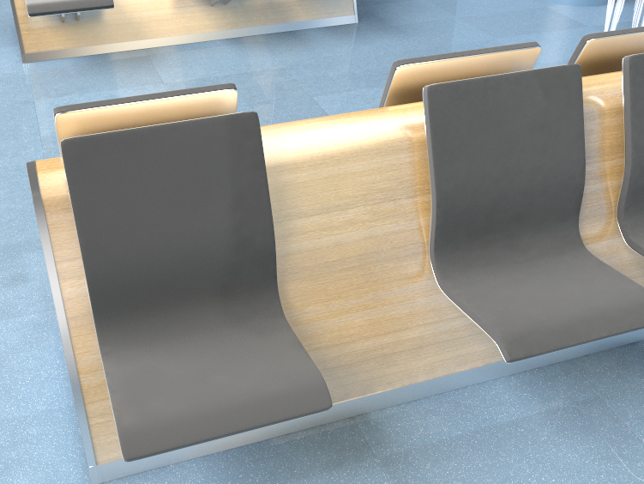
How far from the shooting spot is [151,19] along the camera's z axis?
489 centimetres

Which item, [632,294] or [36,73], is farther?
[36,73]

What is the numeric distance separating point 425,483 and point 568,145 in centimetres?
104

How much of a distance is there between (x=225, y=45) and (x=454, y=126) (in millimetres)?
3169

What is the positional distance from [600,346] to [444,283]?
69cm

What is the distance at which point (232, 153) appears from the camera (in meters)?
1.91

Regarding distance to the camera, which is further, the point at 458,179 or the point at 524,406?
the point at 524,406

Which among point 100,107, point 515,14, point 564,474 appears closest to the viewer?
point 100,107

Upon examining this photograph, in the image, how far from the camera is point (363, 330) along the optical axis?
222cm

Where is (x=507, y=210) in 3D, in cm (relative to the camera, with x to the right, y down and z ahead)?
(53, -9, 223)

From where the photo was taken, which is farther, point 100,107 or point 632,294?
point 632,294

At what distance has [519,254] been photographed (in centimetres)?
229

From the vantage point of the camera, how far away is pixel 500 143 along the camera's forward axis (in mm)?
2169

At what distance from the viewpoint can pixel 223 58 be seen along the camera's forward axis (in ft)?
15.6

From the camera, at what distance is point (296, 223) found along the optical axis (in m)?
2.08

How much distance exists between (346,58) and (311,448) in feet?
10.3

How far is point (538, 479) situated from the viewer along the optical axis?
2.09 meters

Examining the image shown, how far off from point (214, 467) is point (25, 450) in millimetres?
550

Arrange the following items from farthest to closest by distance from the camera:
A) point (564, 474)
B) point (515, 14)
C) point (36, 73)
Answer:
point (515, 14) → point (36, 73) → point (564, 474)

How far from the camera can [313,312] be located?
2.15m

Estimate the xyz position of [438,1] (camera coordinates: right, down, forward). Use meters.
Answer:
(0.88, -1.82, 5.83)

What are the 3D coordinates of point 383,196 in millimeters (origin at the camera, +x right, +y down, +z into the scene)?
(172, -129, 2151)

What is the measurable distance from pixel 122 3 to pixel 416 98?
3.10 metres
